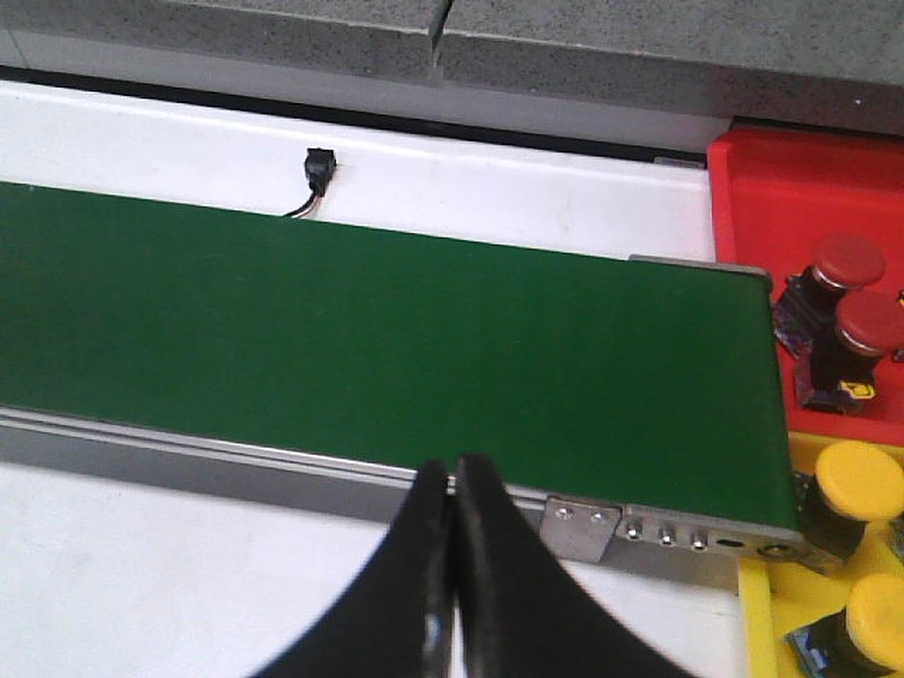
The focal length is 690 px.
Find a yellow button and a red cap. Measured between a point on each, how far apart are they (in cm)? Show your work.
Yellow button: at (858, 476), depth: about 30.7 cm
Red cap: at (849, 260), depth: about 38.4 cm
Offset in the image plane: about 10.9 cm
Depth offset = 38.4 - 30.7 = 7.7 cm
Total distance = sqrt(offset in the image plane^2 + depth offset^2) = sqrt(10.9^2 + 7.7^2) = 13.3 cm
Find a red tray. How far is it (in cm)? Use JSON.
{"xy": [786, 187], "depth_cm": 52.7}
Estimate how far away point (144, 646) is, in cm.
33.7
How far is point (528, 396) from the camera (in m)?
0.342
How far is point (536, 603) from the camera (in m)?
0.072
